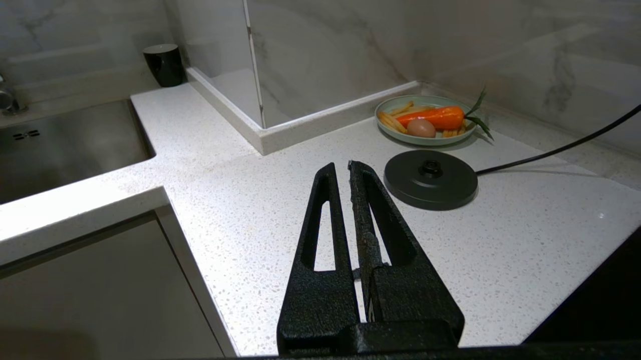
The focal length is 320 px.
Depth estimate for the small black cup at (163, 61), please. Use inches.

Somewhere near 33.9 inches.

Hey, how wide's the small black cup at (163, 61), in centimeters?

Approximately 8.3 centimeters.

